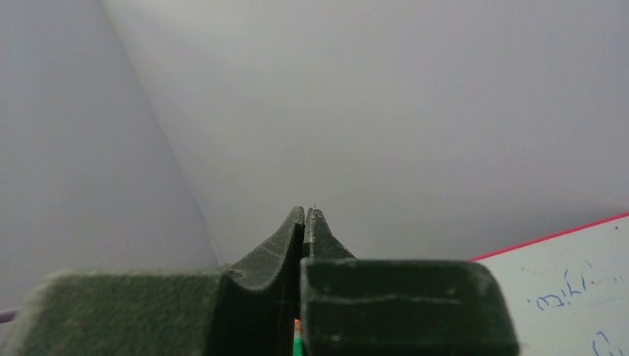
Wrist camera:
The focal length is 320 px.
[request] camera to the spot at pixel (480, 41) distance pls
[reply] 53cm
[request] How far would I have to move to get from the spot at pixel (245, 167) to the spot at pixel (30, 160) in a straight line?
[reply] 44cm
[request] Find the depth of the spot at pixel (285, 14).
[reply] 64cm
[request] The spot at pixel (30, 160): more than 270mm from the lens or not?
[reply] Yes
